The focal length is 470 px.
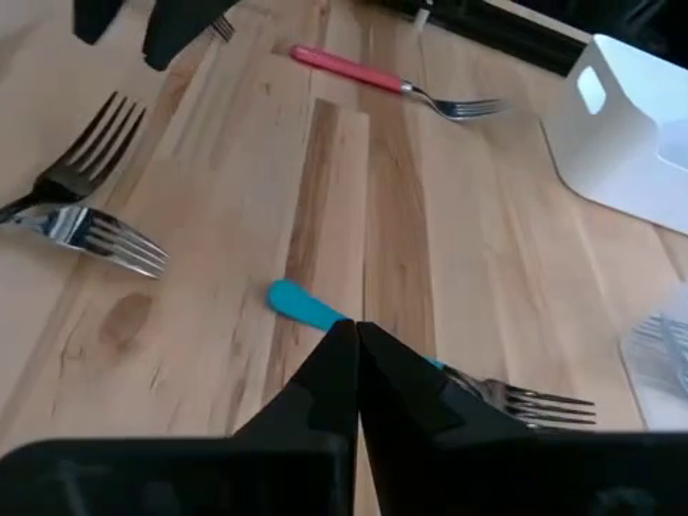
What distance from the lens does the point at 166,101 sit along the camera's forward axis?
11.64 inches

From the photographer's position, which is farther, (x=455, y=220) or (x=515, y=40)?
(x=515, y=40)

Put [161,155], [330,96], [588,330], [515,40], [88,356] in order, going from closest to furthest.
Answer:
[88,356] → [161,155] → [588,330] → [330,96] → [515,40]

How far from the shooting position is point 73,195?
22.3cm

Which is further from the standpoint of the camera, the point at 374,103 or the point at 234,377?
the point at 374,103

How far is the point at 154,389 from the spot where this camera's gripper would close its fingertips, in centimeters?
12.0

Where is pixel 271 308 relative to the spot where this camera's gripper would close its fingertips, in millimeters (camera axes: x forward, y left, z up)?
(122, 40, -7)

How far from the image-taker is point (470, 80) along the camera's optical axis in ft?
1.55

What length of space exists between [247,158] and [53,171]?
0.11 meters

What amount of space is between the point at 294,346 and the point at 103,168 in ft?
0.45

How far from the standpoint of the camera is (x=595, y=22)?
306.4 centimetres

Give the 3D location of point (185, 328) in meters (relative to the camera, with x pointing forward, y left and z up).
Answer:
(0.209, 0.073, -0.032)

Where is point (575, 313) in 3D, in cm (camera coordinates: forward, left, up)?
(31.3, -15.0, -3.6)

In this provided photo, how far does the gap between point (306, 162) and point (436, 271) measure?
0.11 meters

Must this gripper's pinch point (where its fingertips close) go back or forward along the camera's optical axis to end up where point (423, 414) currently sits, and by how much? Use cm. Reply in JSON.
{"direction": "back", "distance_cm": 4.5}

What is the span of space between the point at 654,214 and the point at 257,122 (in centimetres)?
34.2

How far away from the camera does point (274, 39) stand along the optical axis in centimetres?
39.0

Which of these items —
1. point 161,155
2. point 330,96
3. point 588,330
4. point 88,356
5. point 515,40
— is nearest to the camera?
point 88,356

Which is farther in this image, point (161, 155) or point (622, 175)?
point (622, 175)

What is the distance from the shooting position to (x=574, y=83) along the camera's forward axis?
16.78 inches

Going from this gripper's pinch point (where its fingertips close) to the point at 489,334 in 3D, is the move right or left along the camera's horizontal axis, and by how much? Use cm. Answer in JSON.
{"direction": "right", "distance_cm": 7.9}

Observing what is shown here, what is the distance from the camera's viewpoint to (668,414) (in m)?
0.29

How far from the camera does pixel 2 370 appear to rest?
171mm

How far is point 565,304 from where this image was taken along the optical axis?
315mm

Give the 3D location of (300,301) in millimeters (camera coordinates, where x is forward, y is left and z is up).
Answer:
(236, 23, -22)

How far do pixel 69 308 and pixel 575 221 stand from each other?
358 millimetres
